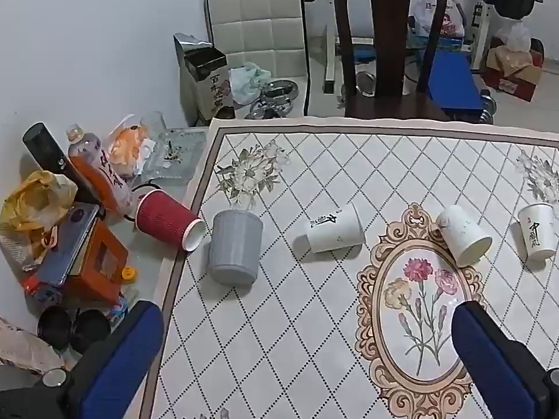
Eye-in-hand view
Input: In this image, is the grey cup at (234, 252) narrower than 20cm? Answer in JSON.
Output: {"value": true}
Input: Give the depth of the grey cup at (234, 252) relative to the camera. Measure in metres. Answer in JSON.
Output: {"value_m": 0.514}
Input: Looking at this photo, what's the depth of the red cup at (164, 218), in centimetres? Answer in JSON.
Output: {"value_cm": 56.8}
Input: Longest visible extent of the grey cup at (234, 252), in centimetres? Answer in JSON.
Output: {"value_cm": 11.8}
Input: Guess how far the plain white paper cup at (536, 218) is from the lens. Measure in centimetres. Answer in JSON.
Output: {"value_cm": 52.2}
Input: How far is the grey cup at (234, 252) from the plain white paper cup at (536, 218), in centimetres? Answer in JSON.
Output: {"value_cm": 51.5}
